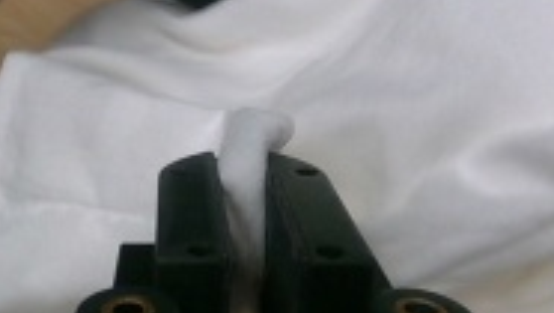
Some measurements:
Q1. Which lies at the greater depth: the surface at (376, 296) or the cloth at (552, 78)? Answer in a sentence.
A1. Depth comparison of the surface at (376, 296) and the cloth at (552, 78): the farther is the cloth at (552, 78).

Q2. Work out how far the surface at (129, 180) is from the camera's viewpoint. Answer in a sentence.
A2. The depth at the surface at (129, 180) is 14.1 centimetres.

Q3. Verify: the surface at (260, 156) has smaller depth from the camera than the surface at (102, 308). (Y/N)
A3. N

Q4. Please estimate how far the surface at (40, 40) lies from the surface at (129, 180). Answer in a sentence.
A4. From the surface at (40, 40) to the surface at (129, 180) it is 23.4 centimetres.

Q5. Which sits further from the lens, the surface at (13, 234) or the surface at (40, 40)? Answer in a sentence.
A5. Of the surface at (40, 40) and the surface at (13, 234), the more distant from the viewpoint is the surface at (40, 40).

Q6. Please verify whether the lens is less than 10 centimetres from the surface at (195, 70). (Y/N)
A6. N

Q7. Calculate the distance from the surface at (102, 308) to the cloth at (552, 78). Answer in a sentence.
A7. From the surface at (102, 308) to the cloth at (552, 78) it is 11.3 centimetres.

